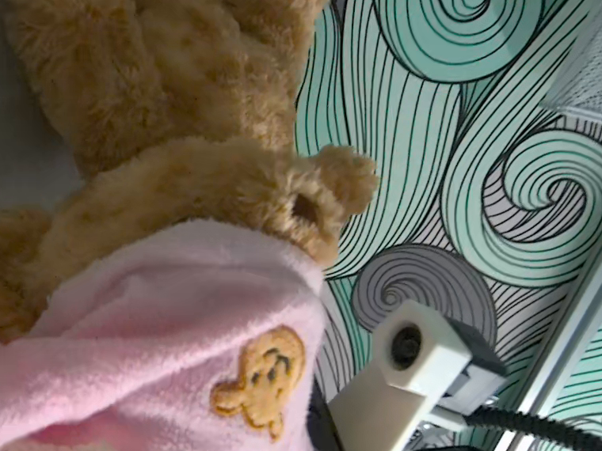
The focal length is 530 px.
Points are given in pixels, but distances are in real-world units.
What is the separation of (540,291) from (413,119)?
238 mm

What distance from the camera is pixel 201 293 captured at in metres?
0.138

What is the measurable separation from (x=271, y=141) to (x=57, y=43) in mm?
98

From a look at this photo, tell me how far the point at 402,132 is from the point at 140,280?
1.958ft

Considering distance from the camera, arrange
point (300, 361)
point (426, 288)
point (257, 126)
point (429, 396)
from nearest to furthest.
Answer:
point (300, 361) < point (257, 126) < point (429, 396) < point (426, 288)

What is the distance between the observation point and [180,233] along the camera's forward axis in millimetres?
145

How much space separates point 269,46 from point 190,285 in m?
0.153

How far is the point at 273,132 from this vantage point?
0.240 metres

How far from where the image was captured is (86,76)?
185 millimetres

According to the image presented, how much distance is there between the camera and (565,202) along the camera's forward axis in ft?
2.293

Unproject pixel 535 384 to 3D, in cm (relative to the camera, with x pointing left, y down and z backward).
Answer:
(-25.9, 17.6, -70.8)

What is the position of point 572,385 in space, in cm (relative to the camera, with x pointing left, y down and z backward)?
(-30.3, 17.9, -72.6)

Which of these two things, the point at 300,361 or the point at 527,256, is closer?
the point at 300,361

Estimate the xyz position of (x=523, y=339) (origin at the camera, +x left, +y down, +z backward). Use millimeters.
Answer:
(-253, 131, -729)

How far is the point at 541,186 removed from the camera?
69.8cm

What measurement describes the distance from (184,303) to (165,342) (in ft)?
0.039

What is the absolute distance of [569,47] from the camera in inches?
26.35

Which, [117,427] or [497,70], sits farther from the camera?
[497,70]

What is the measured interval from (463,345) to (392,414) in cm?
4.4

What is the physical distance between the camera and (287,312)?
0.484 ft

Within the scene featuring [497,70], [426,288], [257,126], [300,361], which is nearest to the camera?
[300,361]

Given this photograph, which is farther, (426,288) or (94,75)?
(426,288)

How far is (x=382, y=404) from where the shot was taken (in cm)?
27.0
